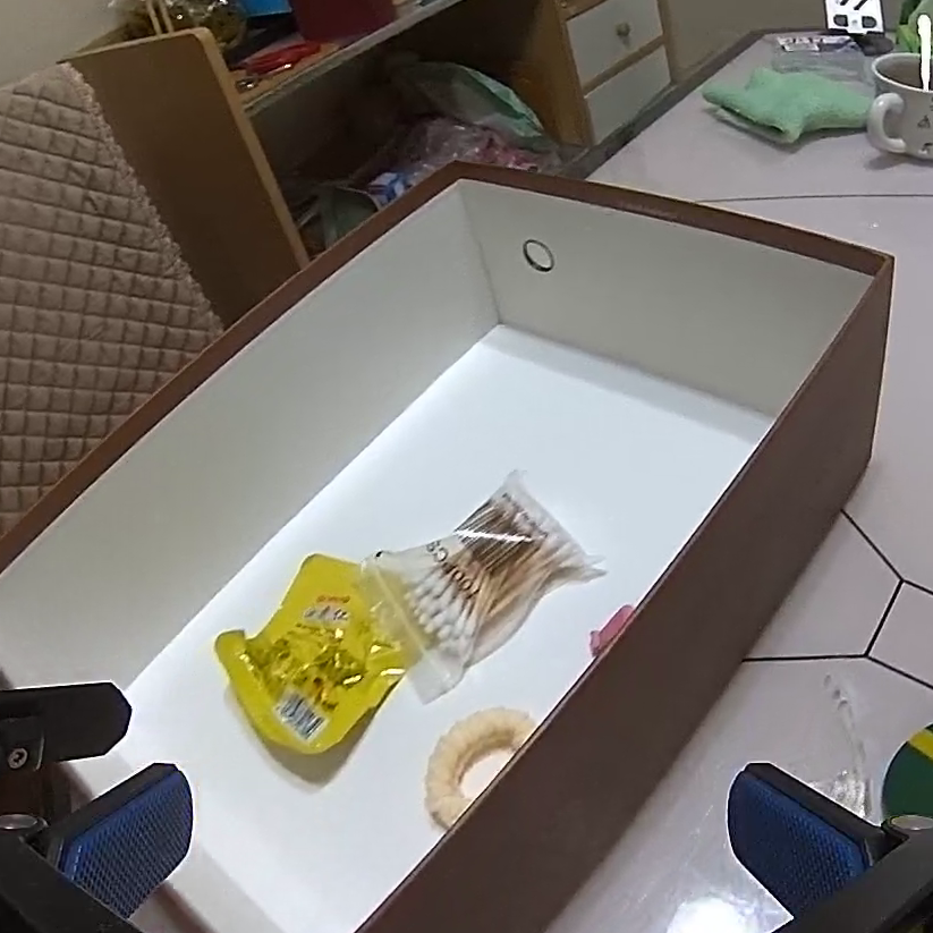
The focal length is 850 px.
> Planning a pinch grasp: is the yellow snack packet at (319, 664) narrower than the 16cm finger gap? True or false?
True.
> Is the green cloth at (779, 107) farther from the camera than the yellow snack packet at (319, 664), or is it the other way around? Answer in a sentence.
Between the green cloth at (779, 107) and the yellow snack packet at (319, 664), the one lying at greater depth is the green cloth.
